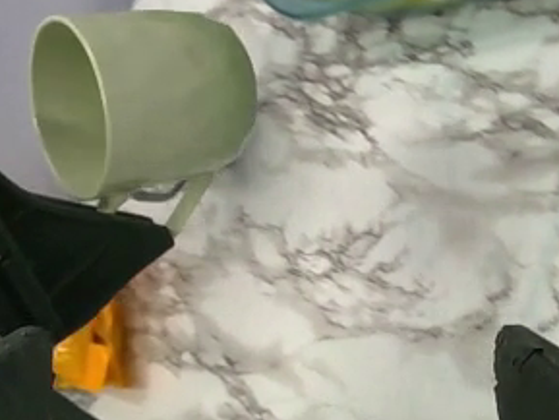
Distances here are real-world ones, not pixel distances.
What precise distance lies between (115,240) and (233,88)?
96 mm

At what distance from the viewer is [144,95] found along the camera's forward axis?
0.35 meters

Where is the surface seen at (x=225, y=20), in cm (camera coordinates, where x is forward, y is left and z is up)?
(68.5, 4.8, 16.8)

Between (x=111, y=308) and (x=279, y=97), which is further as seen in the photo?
(x=111, y=308)

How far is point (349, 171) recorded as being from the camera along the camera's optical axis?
54.3 centimetres

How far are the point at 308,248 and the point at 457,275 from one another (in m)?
0.13

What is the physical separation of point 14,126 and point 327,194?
14.99 inches

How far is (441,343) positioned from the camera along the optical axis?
459 millimetres

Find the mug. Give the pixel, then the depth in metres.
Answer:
[153, 90], 0.356 metres

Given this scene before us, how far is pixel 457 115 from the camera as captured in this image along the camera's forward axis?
0.49m

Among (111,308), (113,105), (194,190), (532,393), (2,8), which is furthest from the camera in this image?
(2,8)

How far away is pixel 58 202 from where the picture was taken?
35.5 centimetres

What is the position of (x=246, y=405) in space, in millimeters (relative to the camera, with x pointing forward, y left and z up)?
(565, 24, -147)

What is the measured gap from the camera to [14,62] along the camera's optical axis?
2.508 ft

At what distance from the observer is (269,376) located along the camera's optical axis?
0.56 m

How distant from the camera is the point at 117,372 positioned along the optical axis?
660 millimetres

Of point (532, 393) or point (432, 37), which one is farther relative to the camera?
point (432, 37)

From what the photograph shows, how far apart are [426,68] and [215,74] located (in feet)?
0.63
